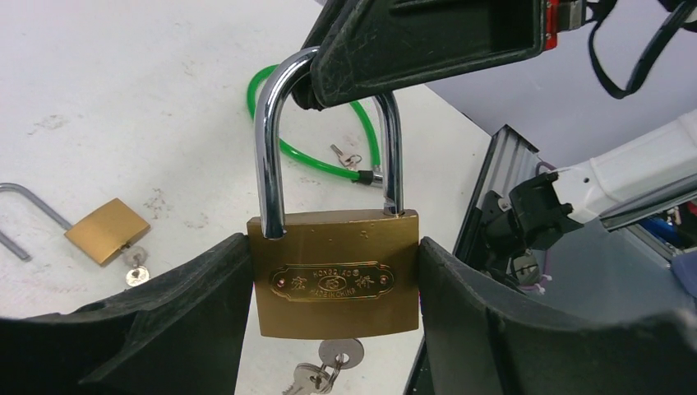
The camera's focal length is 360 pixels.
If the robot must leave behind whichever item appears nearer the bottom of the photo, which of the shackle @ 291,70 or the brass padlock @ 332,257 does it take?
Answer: the shackle
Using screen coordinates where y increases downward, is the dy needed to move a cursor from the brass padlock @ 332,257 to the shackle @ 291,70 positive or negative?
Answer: negative
